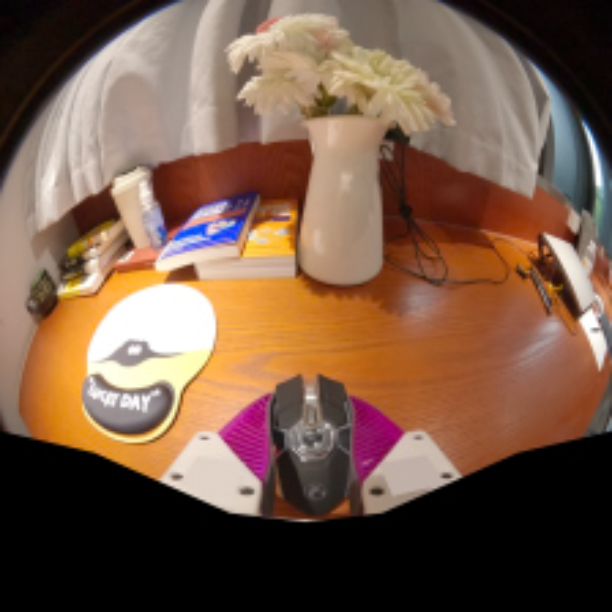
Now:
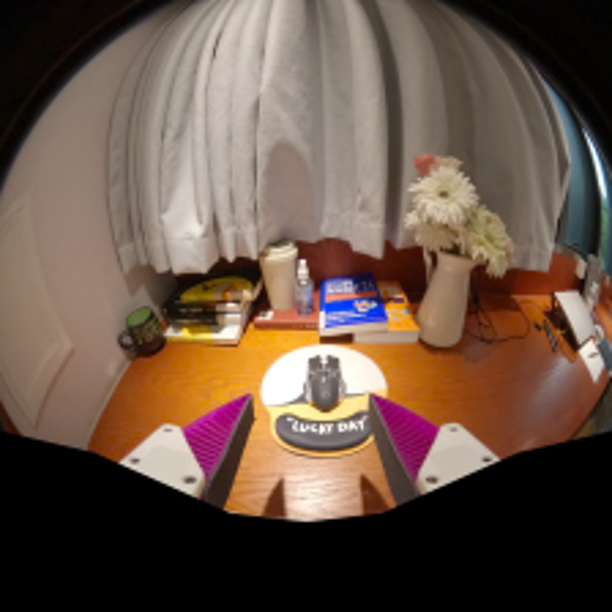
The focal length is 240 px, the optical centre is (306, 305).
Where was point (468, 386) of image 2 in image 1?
[378, 358]
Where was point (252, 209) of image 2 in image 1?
[93, 144]
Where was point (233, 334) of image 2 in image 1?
[91, 282]
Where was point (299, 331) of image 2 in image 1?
[150, 271]
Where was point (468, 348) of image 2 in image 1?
[395, 290]
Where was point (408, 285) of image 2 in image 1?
hidden
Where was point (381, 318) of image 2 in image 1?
[229, 239]
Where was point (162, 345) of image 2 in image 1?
[55, 304]
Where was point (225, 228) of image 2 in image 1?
[72, 171]
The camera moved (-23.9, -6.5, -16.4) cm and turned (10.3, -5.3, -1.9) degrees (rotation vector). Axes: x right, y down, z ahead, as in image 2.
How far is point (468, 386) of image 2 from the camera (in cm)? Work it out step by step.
In image 1: (378, 358)
Lens distortion: too large to triangulate
Estimated depth ≈ 39.0 cm
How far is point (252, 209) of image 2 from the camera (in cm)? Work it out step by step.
In image 1: (93, 144)
Lens distortion: too large to triangulate
Estimated depth ≈ 43.6 cm
